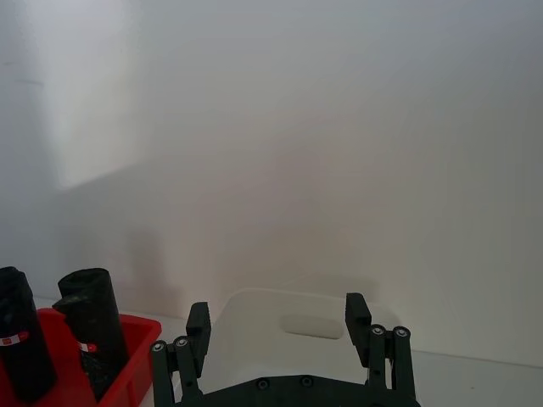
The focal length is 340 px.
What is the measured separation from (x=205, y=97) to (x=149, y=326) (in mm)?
290

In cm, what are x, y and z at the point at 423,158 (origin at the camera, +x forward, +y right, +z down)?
(37.7, 17.4, -5.1)

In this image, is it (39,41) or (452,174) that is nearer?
(452,174)

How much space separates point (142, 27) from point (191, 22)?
0.204 feet

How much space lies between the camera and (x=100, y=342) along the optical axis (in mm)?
348

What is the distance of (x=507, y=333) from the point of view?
1.410ft

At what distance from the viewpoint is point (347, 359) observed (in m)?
0.408

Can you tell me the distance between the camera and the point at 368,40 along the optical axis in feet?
1.141

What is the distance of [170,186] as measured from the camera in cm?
45.4

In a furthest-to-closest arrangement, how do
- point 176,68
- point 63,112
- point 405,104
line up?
point 63,112 → point 176,68 → point 405,104

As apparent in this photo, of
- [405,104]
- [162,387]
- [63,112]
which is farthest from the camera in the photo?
[63,112]

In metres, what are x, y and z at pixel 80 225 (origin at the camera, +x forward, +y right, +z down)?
(0.505, -0.289, 0.032)

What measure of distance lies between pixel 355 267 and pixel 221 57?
310mm

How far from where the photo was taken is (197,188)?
1.467ft

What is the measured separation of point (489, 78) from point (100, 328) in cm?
47.5

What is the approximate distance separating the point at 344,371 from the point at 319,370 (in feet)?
0.100

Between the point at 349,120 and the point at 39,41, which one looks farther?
the point at 39,41

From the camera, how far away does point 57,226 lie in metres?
0.514

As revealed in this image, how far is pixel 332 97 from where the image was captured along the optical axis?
0.375m

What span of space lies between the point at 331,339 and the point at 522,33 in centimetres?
38.2

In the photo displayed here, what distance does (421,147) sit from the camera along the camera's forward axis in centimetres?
37.4

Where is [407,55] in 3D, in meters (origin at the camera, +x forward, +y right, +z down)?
(0.345, 0.143, -0.155)
